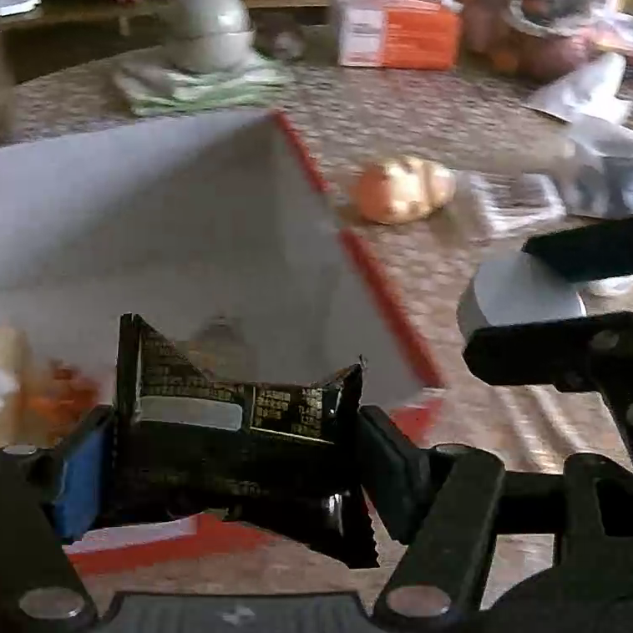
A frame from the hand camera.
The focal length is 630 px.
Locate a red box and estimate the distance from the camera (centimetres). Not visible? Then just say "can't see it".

<377, 281>, 25.9 cm

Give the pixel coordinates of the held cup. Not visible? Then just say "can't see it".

can't see it

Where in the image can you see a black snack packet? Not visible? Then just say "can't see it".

<233, 422>

